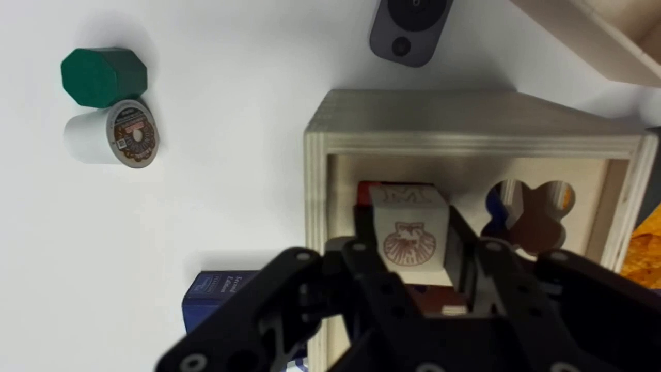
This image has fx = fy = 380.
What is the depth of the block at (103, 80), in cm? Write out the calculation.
Physical size ≈ 3.9 cm
Opposite edges: (103, 48), (104, 107)
Size in the image = sqrt((104 - 103)^2 + (107 - 48)^2) = 59 px
Depth = focal length * physical size / size in the image = 380 * 3.9 / 59 = 25.1 cm
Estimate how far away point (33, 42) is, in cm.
28.3
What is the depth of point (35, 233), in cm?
34.6
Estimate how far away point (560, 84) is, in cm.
27.4
